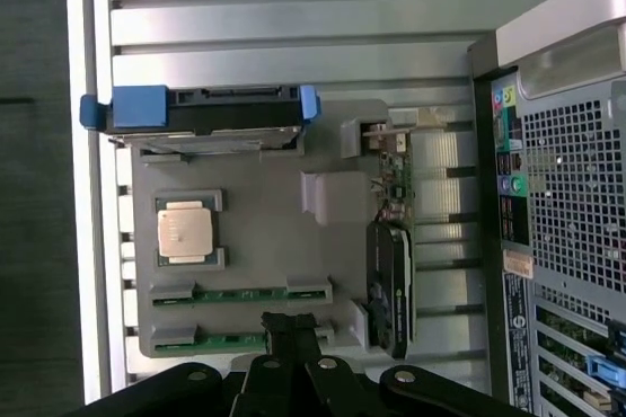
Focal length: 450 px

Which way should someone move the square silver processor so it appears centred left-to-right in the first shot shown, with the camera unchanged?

right

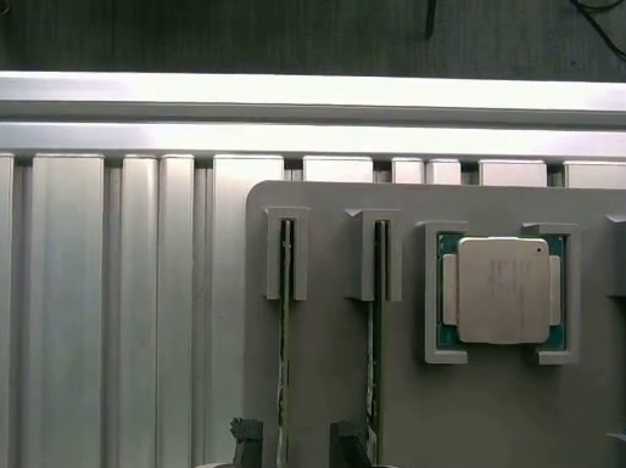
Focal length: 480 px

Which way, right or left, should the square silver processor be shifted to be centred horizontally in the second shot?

left

